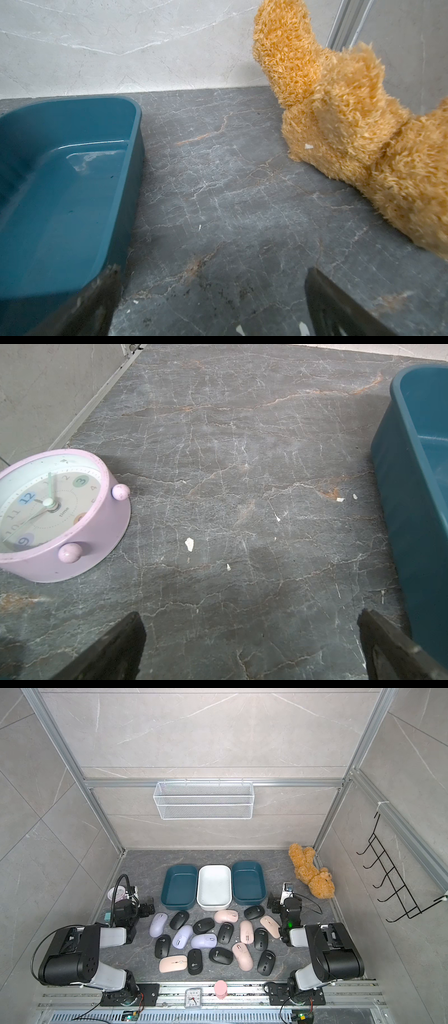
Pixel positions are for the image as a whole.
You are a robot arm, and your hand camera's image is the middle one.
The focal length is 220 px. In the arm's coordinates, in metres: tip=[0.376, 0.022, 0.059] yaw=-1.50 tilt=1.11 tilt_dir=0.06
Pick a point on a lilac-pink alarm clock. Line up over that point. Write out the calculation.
Lilac-pink alarm clock: at (41, 517)
Spot straight below the gripper: (250, 643)
Gap right in the picture ≈ -0.141 m
Gap up in the picture ≈ 0.065 m
Picture right, in the arm's axes = (cos(yaw), sin(yaw)) = (cos(-1.50), sin(-1.50)) = (0.071, -0.997)
Picture up, in the arm's axes = (-sin(yaw), cos(yaw)) = (0.997, 0.071)
Move = gap right * picture right + gap up * picture up = -0.141 * (0.071, -0.997) + 0.065 * (0.997, 0.071) = (0.055, 0.145) m
Goal = tip + move = (0.376, 0.022) + (0.055, 0.145) = (0.431, 0.167) m
Length of the move = sqrt(0.055^2 + 0.145^2) = 0.155 m
Already lined up (within 0.02 m)? 0.155 >= 0.02, so no
